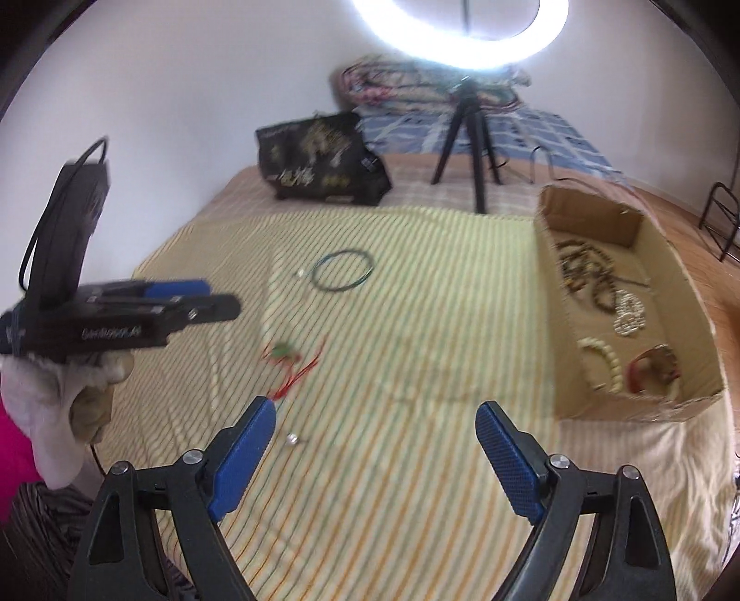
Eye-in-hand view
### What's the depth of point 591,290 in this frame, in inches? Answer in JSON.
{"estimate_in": 9.1}

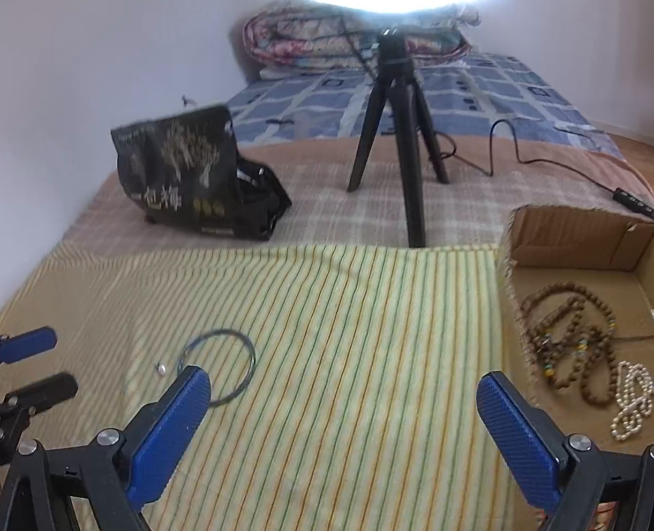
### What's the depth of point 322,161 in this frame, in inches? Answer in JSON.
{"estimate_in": 17.5}

